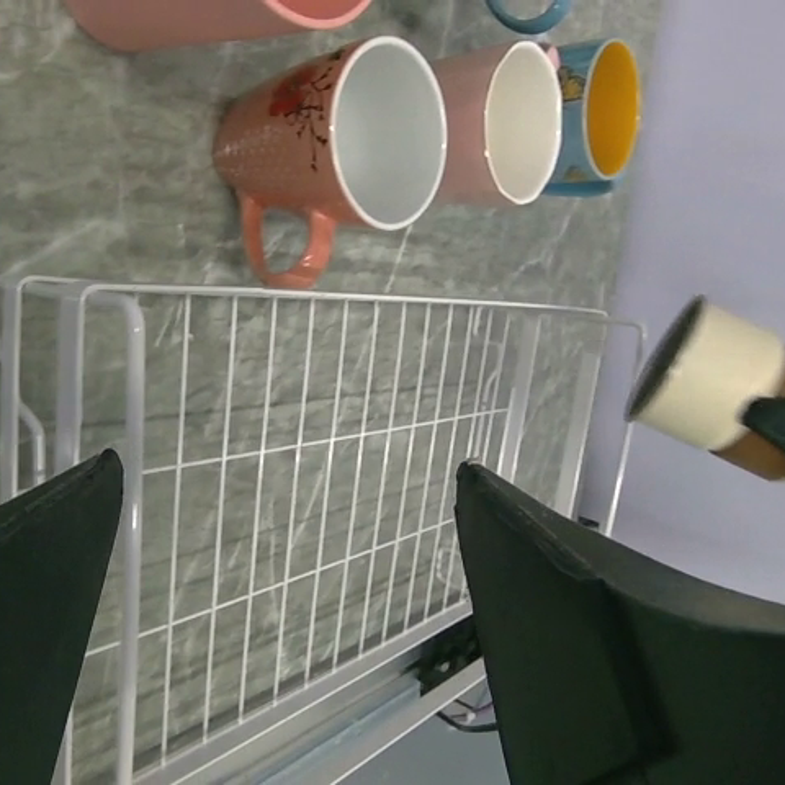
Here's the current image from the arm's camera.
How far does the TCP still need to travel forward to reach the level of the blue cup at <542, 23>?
35.6 cm
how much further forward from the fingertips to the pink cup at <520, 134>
27.6 cm
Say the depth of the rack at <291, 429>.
42.3 cm
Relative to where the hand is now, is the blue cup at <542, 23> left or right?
Right
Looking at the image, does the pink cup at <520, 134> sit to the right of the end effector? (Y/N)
Y
